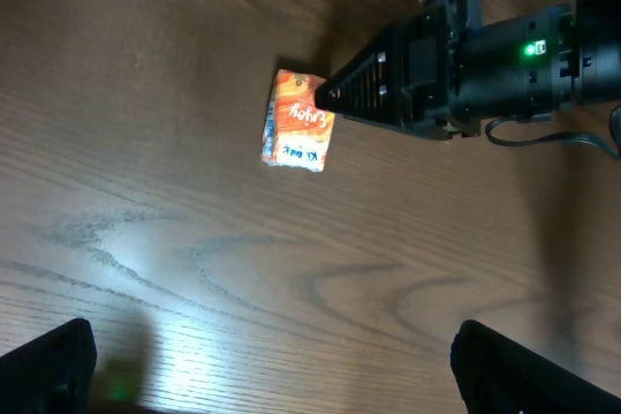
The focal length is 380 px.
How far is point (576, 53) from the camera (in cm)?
19.0
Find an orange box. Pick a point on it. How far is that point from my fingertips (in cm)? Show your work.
Where the fingertips would meet: at (268, 340), depth ~ 9.5 cm
Orange box: at (298, 126), depth ~ 29.7 cm
Ahead = object depth - fingertip depth = 29.7 - 9.5 = 20.2 cm
Right of the fingertips ~ 2.2 cm
Down from the fingertips ~ -9.9 cm
Straight-line distance = sqrt(ahead**2 + right**2 + down**2) = sqrt(20.2**2 + 2.2**2 + (-9.9)**2) = 22.6 cm
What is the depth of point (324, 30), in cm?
32.5
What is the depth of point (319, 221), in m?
0.353
